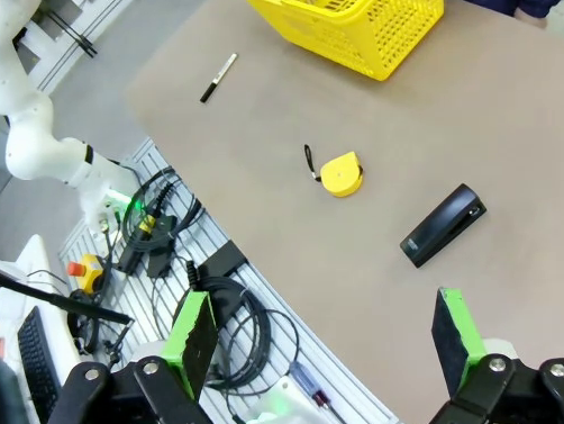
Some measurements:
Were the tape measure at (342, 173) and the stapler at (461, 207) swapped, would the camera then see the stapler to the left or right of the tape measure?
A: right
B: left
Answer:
B
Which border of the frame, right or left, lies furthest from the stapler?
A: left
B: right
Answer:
A
